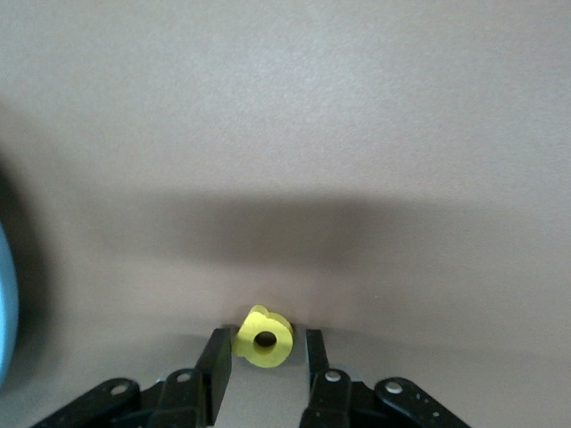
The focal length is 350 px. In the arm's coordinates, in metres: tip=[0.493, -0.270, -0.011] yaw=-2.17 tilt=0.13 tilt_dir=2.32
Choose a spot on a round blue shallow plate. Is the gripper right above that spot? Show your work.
Round blue shallow plate: at (9, 287)
Where the gripper would land: (266, 348)
Error right in the picture ≈ -0.095 m
Error up in the picture ≈ 0.044 m
Picture right, in the arm's axes = (cos(yaw), sin(yaw)) = (cos(-2.17), sin(-2.17)) = (-0.564, -0.826)
Picture up, in the arm's axes = (-sin(yaw), cos(yaw)) = (0.826, -0.564)
Move = error right · picture right + error up · picture up = -0.095 · (-0.564, -0.826) + 0.044 · (0.826, -0.564) = (0.090, 0.054) m
Target = tip + move = (0.493, -0.270) + (0.090, 0.054) = (0.583, -0.216) m
Length of the move = √(0.090² + 0.054²) = 0.105 m
Lined up (within 0.02 m)? 0.105 ≥ 0.02, so no
